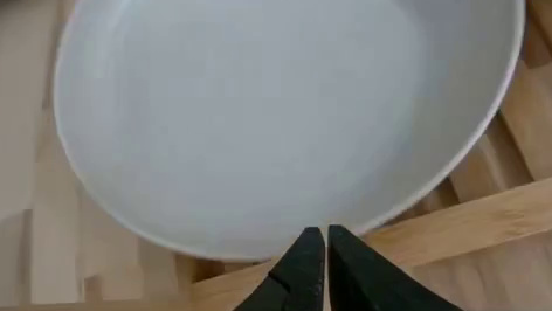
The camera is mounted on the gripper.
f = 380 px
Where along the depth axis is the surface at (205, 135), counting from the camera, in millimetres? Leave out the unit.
192
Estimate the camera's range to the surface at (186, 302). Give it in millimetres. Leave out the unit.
157
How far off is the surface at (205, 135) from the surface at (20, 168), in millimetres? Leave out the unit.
157
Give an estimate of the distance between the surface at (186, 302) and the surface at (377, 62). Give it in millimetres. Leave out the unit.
132
